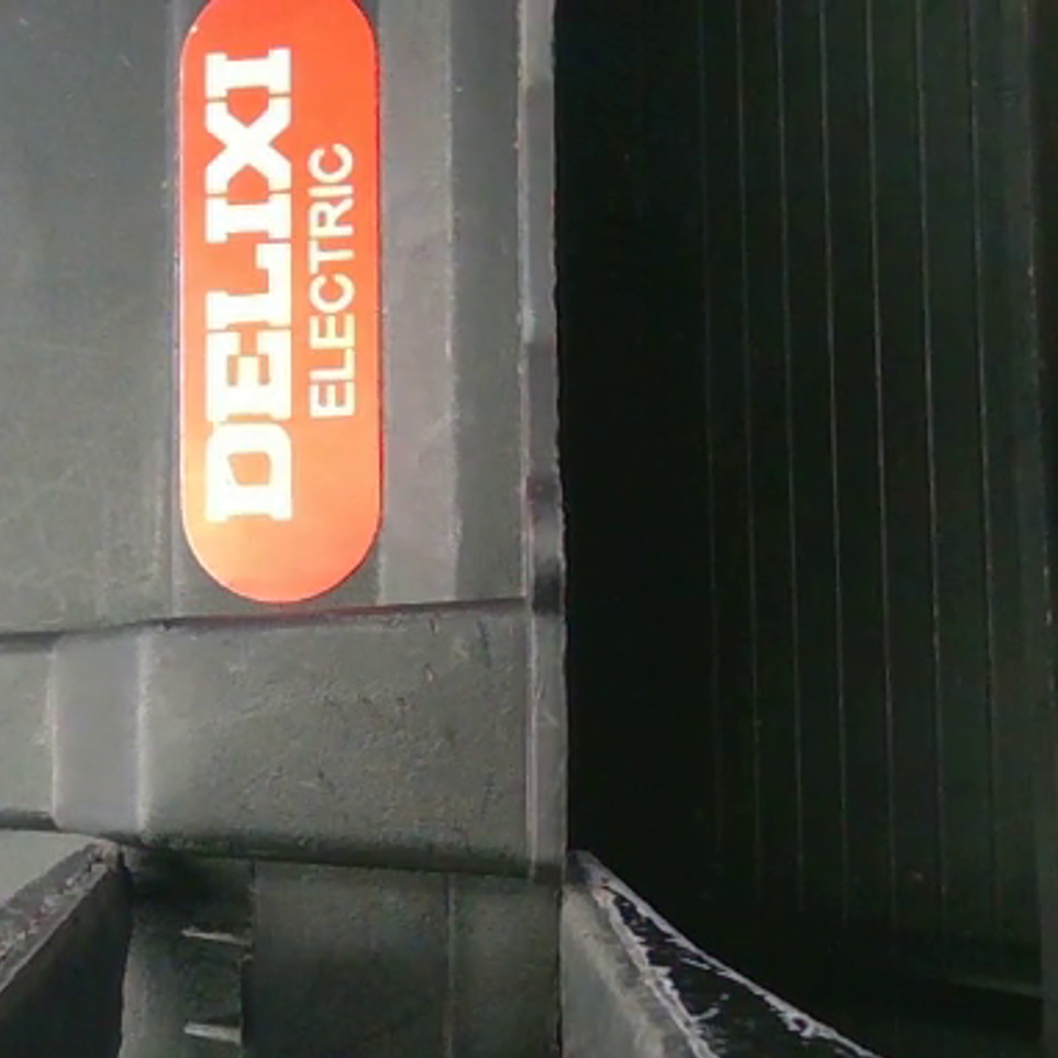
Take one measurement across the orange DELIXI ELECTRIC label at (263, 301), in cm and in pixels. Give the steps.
Actual size ≈ 2.6 cm
Opposite edges: (181, 301), (378, 301)
Size in pixels = 378 - 181 = 197 px
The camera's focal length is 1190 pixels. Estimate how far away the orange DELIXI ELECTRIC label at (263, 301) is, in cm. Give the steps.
Depth = focal length · actual size / size in pixels = 1190 · 2.6 / 197 = 15.7 cm
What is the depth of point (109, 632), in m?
0.144
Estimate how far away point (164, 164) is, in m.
0.153
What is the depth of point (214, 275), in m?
0.151
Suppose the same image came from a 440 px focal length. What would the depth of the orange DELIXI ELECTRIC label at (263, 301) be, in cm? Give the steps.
Depth = focal length · actual size / size in pixels = 440 · 2.6 / 197 = 5.8 cm
